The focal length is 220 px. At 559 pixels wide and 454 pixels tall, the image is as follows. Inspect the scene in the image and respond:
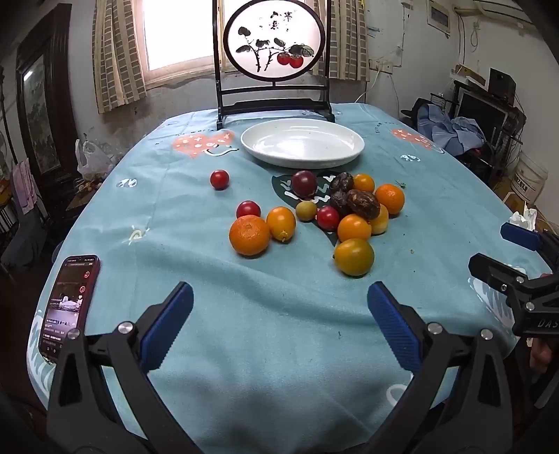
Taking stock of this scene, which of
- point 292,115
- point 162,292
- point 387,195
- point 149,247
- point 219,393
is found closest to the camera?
point 219,393

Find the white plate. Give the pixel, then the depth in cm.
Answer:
(302, 141), 46.1 cm

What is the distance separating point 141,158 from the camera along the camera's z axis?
415 mm

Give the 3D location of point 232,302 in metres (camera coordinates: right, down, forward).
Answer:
(-0.045, 0.076, 0.189)

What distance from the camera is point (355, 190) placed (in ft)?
0.743

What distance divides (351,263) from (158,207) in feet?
0.937

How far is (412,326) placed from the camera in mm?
65

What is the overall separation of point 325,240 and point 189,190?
23.0cm

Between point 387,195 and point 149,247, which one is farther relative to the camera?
point 387,195

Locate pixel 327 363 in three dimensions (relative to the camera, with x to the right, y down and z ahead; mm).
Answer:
(38, 112, 140)

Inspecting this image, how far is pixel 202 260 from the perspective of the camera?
0.213 metres

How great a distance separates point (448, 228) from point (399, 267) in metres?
0.132

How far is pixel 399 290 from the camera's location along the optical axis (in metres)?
0.191

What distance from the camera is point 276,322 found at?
0.173 meters

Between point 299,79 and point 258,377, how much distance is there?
4.451 ft

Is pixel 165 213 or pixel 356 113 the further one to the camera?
pixel 356 113

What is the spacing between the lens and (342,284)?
0.203m

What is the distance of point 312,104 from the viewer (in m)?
0.625
